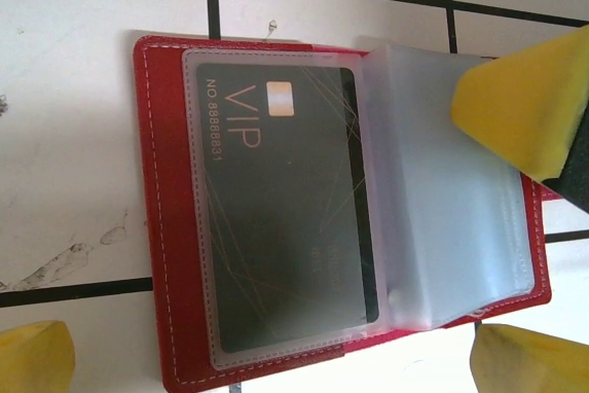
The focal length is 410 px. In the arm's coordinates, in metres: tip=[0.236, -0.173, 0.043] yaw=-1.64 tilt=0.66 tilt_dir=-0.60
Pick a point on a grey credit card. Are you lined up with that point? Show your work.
Grey credit card: pixel (292, 274)
Where the gripper would land if lowered vertically: (236, 319)
Gap right in the picture ≈ 0.018 m
Gap up in the picture ≈ 0.013 m
Picture right, in the arm's axes = (cos(yaw), sin(yaw)) = (cos(-1.64), sin(-1.64)) = (-0.069, -0.998)
Picture up, in the arm's axes = (-sin(yaw), cos(yaw)) = (0.998, -0.069)
Move = gap right · picture right + gap up · picture up = 0.018 · (-0.069, -0.998) + 0.013 · (0.998, -0.069) = (0.012, -0.019) m
New position = tip + move = (0.236, -0.173) + (0.012, -0.019) = (0.248, -0.192) m
Distance to move = √(0.012² + (-0.019)²) = 0.022 m
Lined up (within 0.02 m)? 0.022 ≥ 0.02, so no
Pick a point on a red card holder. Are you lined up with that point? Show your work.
Red card holder: pixel (189, 372)
Where the gripper would land if lowered vertically: (236, 319)
Gap right in the picture ≈ -0.013 m
Gap up in the picture ≈ -0.015 m
Picture right, in the arm's axes = (cos(yaw), sin(yaw)) = (cos(-1.64), sin(-1.64)) = (-0.069, -0.998)
Picture up, in the arm's axes = (-sin(yaw), cos(yaw)) = (0.998, -0.069)
Move = gap right · picture right + gap up · picture up = -0.013 · (-0.069, -0.998) + (-0.015) · (0.998, -0.069) = (-0.014, 0.014) m
New position = tip + move = (0.236, -0.173) + (-0.014, 0.014) = (0.222, -0.159) m
Distance to move = √((-0.014)² + 0.014²) = 0.01980 m
Lined up (within 0.02 m)? 0.01980 < 0.02, so yes
